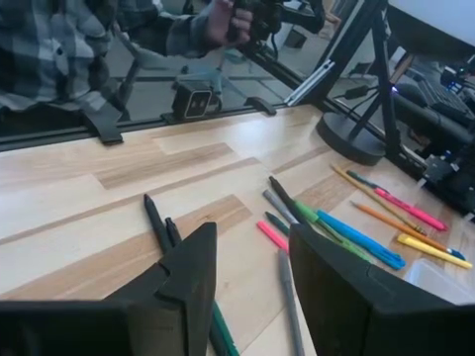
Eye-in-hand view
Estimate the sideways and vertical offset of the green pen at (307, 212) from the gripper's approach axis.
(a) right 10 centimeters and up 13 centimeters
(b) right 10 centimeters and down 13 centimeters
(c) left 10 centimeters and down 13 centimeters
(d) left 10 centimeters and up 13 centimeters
(b)
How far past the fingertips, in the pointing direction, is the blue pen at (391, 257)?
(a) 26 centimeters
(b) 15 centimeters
(a)
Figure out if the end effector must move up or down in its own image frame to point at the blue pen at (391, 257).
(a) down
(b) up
(a)
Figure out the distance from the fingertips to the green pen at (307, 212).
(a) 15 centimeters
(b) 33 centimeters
(b)
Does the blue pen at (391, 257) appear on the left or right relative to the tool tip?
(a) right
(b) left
(a)
